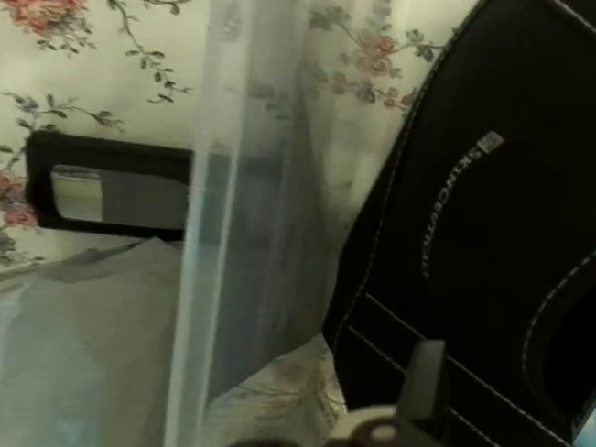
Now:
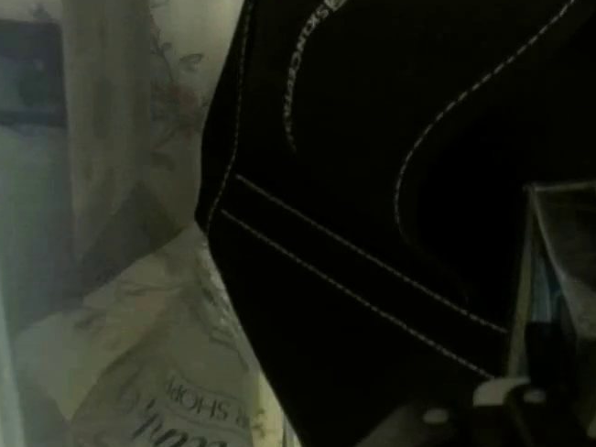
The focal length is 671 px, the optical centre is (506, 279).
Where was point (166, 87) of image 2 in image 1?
[312, 210]
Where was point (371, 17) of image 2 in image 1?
[522, 163]
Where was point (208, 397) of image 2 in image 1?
out of view
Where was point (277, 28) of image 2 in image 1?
[429, 167]
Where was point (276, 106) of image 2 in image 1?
[420, 237]
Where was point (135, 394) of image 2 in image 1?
out of view
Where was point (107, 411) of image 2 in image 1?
out of view
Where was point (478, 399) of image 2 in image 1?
on the gripper
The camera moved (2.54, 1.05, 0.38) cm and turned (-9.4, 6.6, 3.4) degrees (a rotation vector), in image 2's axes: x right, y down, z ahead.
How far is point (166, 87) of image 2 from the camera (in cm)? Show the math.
In image 1: (312, 210)
Lens distortion: small
Without the rotation = (312, 210) rotated by (9.4, -6.6, -3.4) degrees = (210, 105)
Shift in x = 210 - 166 = 44 px
Pixels from centre = 210 - 506 = -296 px
Depth = (focal length × move right - pixels from centre × move ahead) / shift = (671 × 2.54 - (-296) × 0.38) / 44 = (1704.34 - (-112.48)) / 44 = 1816.82 / 44 = 41.3 cm
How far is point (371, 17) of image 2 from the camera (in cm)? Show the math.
In image 1: (522, 163)
Lens distortion: small
Without the rotation = (522, 163) rotated by (9.4, -6.6, -3.4) degrees = (433, 46)
Shift in x = 433 - 371 = 62 px
Pixels from centre = 433 - 506 = -73 px
Depth = (focal length × move right - pixels from centre × move ahead) / shift = (671 × 2.54 - (-73) × 0.38) / 62 = (1704.34 - (-27.74)) / 62 = 1732.08 / 62 = 27.9 cm
